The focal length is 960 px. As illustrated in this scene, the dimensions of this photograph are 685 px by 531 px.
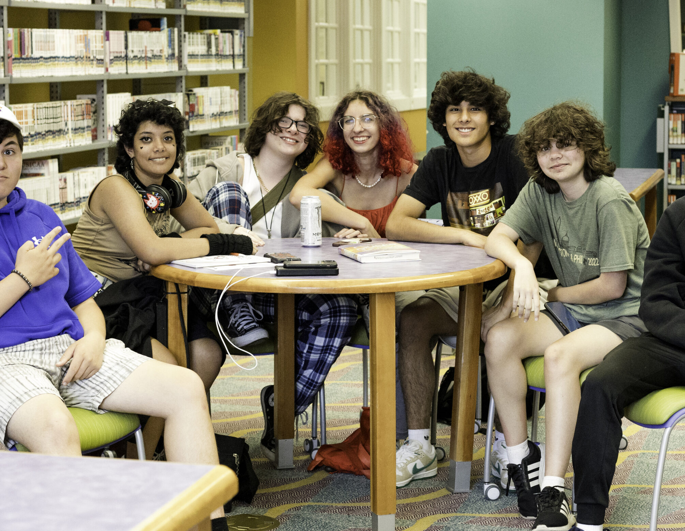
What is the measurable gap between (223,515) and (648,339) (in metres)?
1.13

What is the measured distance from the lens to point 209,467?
1125mm

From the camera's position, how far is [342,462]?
9.80 ft

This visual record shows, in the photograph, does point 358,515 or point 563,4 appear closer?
point 358,515

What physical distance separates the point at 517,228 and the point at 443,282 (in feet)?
1.66

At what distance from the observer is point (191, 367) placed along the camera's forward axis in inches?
109

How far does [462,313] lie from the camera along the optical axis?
270cm

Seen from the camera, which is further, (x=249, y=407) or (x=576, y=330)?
(x=249, y=407)

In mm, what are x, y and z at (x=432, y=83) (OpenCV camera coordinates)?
(516, -1043, 5488)

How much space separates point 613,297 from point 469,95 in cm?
79

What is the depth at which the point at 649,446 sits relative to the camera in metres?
3.20

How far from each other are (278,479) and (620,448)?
3.82ft

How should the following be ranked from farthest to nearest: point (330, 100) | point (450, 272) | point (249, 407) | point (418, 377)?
point (330, 100) > point (249, 407) > point (418, 377) > point (450, 272)

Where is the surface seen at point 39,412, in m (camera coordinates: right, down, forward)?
(-0.63, 0.30, 1.99)

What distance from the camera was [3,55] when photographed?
4412 mm

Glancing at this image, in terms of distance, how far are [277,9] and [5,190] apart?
19.2 ft

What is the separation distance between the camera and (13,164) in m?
2.25

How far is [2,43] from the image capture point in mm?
4389

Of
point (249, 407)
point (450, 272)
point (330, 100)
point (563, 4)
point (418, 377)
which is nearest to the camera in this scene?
point (450, 272)

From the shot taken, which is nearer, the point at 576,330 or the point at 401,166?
the point at 576,330

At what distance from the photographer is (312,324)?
9.44 ft

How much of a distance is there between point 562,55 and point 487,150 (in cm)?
243

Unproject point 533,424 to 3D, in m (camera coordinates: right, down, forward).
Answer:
(0.59, 0.49, 2.92)
